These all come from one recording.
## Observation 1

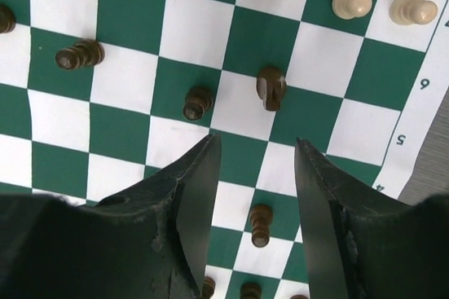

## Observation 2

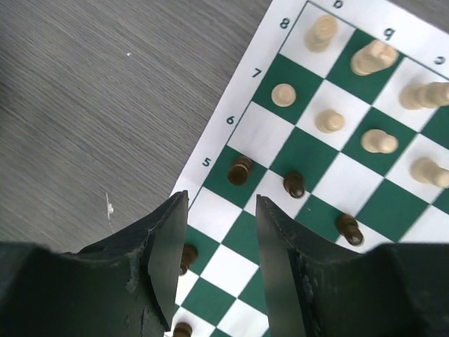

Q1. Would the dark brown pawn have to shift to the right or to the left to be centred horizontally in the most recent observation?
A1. Left.

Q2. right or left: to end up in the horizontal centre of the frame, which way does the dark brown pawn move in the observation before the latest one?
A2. Right.

